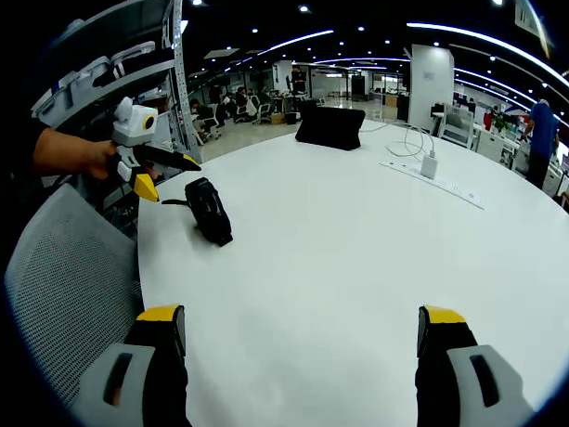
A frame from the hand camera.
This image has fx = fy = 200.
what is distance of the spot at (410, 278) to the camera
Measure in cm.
That's 19.7 cm.
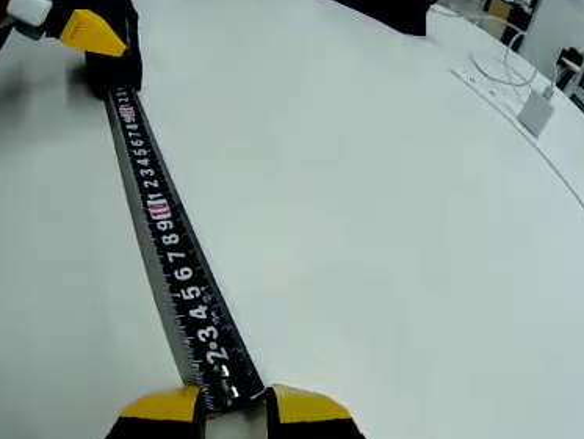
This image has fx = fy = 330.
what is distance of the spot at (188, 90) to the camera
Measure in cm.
That's 25.0 cm.
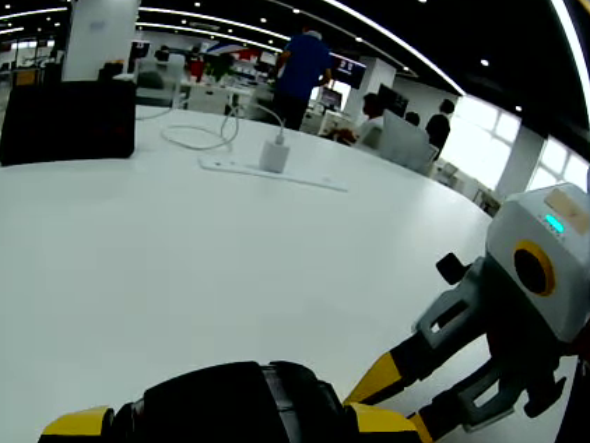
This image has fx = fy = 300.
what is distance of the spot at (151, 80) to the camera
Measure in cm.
That's 260.1 cm.
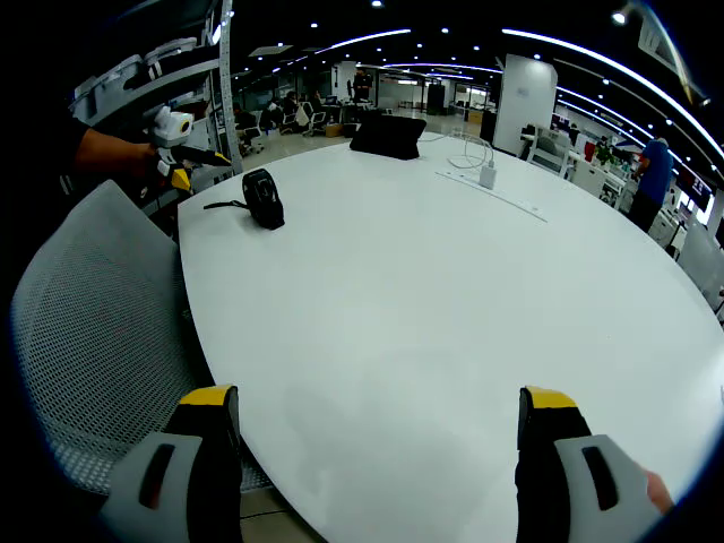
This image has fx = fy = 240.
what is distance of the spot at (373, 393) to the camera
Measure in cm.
That's 18.2 cm.
